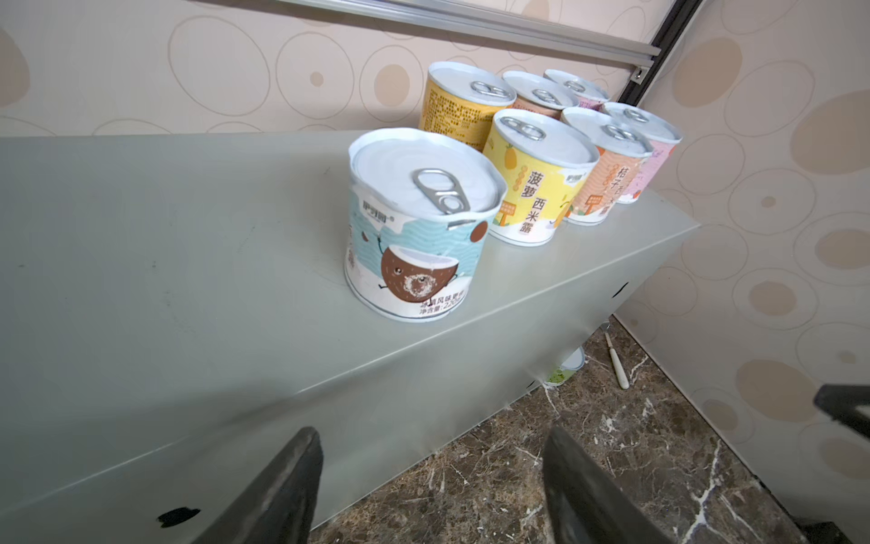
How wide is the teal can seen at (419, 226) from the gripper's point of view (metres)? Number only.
0.063
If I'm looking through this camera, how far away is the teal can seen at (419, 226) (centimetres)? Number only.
11.8
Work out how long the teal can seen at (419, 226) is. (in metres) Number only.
0.092
